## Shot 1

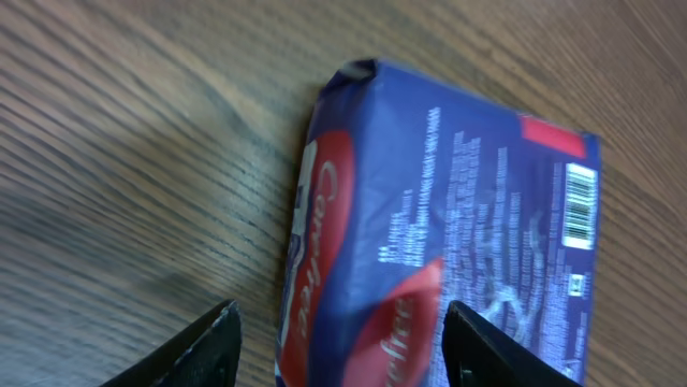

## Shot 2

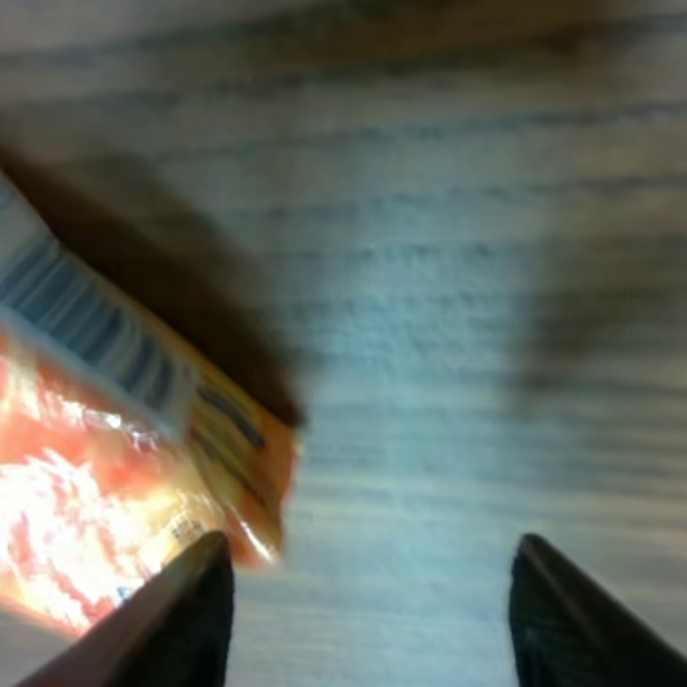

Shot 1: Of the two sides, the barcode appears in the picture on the right.
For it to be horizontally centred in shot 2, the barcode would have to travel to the right.
